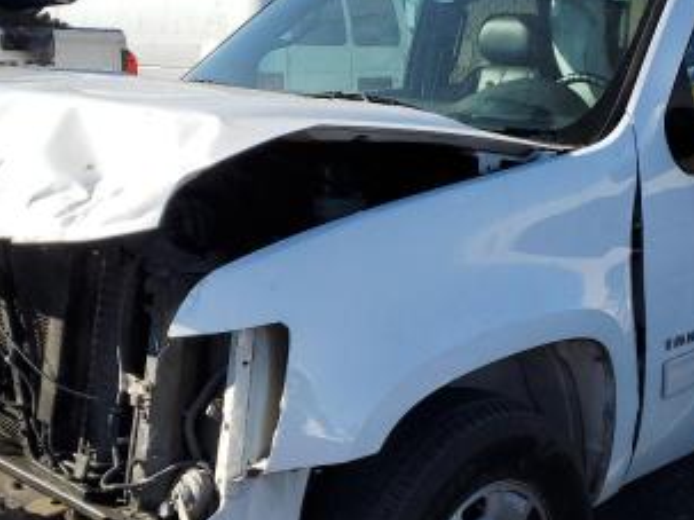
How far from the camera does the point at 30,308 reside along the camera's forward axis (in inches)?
113

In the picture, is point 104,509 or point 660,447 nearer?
point 104,509

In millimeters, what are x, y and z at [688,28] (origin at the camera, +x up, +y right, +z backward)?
(645, 953, -3370)

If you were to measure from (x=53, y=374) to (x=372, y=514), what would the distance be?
802 mm

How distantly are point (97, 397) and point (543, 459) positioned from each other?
3.41 ft

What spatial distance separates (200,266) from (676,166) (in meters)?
1.37

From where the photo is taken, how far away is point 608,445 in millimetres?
3175

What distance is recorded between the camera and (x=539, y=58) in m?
3.50

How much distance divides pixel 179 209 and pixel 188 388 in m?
0.40

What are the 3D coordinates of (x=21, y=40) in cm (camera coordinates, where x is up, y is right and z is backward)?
(111, -164, -624)

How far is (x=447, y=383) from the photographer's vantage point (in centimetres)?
265

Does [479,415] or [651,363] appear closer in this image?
[479,415]

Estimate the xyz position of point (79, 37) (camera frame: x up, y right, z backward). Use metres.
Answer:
(1.17, -1.41, -6.50)

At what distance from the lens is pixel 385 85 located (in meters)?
3.66

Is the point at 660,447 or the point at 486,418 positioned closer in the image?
the point at 486,418

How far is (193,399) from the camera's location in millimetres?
2541

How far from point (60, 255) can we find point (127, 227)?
574 millimetres

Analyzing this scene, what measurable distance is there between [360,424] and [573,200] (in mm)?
866

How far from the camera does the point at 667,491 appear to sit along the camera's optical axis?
4522mm

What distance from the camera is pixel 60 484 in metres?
2.69

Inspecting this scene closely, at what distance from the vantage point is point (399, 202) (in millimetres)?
2604
